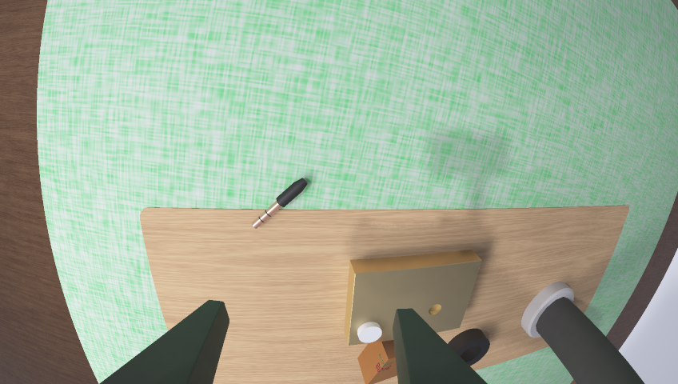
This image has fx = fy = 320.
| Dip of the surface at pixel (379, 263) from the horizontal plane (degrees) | 90° |
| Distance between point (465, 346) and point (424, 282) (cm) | 14.1 centimetres |
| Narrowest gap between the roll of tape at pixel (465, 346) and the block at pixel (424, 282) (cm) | 4.1 centimetres |
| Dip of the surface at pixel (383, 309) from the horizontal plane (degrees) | 0° |
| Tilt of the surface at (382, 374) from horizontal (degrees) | 22° |
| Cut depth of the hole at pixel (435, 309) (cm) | 0.6 centimetres |
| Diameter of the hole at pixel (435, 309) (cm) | 1.4 centimetres |
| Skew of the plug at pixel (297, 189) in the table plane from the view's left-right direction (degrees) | 40° |
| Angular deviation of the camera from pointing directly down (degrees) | 23° |
